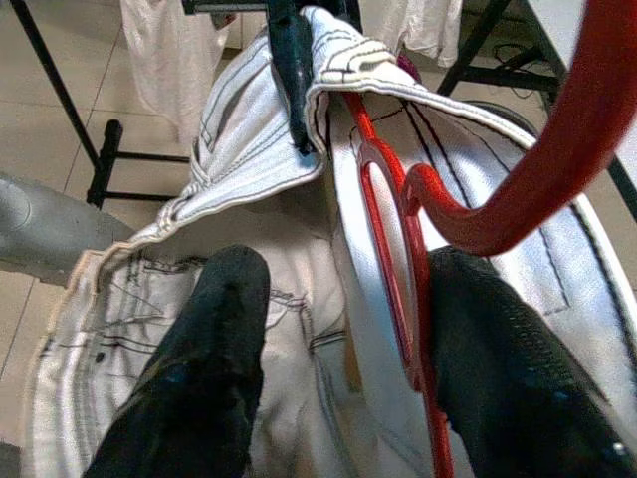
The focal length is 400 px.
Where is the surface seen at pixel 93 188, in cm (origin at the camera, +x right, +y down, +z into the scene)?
(-52.4, -10.9, 92.0)

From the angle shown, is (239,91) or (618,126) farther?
(239,91)

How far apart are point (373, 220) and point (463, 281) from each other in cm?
4.8

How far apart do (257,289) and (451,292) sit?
4.0cm

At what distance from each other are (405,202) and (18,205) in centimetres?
41.1

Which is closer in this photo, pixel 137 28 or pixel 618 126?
pixel 618 126

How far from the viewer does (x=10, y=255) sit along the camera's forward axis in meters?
0.375

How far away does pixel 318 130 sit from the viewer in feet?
0.452

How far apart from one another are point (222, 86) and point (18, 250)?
29.6 cm

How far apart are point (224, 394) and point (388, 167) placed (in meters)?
0.060

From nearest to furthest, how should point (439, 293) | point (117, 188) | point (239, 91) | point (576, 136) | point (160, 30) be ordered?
point (576, 136) → point (439, 293) → point (239, 91) → point (160, 30) → point (117, 188)

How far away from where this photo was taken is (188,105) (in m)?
0.804

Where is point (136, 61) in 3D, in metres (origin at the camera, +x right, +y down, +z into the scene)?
(-0.347, -0.330, 0.755)

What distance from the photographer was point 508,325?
0.065 meters

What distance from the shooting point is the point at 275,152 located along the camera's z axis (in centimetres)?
16.6

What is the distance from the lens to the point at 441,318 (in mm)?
81

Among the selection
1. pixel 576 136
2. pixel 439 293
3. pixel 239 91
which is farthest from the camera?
pixel 239 91

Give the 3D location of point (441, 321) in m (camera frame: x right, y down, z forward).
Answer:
(0.024, 0.017, 0.081)

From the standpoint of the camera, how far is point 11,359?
2.699 feet

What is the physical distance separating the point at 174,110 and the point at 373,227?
2.683 ft

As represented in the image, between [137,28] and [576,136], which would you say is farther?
[137,28]

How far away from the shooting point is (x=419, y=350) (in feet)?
0.287

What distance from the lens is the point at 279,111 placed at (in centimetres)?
17.6
